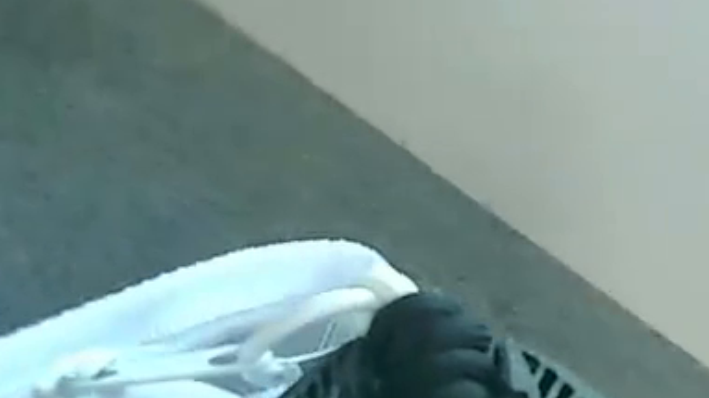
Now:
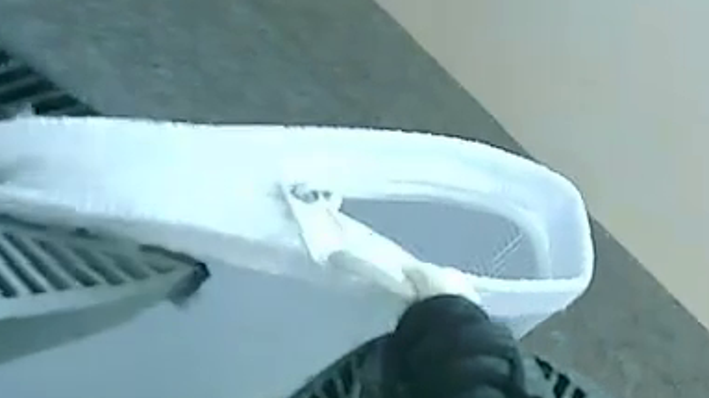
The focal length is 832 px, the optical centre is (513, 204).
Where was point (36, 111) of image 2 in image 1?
out of view
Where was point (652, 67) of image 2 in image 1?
[497, 3]
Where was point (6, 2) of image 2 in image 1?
out of view
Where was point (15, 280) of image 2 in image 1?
out of view
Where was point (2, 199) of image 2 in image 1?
out of view
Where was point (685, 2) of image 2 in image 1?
out of view
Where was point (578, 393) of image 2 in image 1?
on the gripper
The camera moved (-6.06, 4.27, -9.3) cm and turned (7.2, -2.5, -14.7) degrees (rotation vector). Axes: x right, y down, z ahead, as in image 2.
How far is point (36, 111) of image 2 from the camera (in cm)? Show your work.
Same point in image 1: out of view, so can't triangulate
Depth by eye ≈ 15.0 cm
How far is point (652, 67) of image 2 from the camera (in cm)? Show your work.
Same point in image 1: (497, 3)
Lens distortion: small
Without the rotation = (497, 3) rotated by (-7.2, 2.5, 14.7) degrees = (570, 117)
Parallax in x = 570 - 652 = -82 px
Pixels from centre = 570 - 513 = 57 px
Depth = (focal length × move right - pixels from centre × move ahead) / parallax = (832 × (-6.06) - 57 × (-9.3)) / (-82) = (-5041.92 - (-530.1)) / (-82) = -4511.82 / (-82) = 55.0 cm
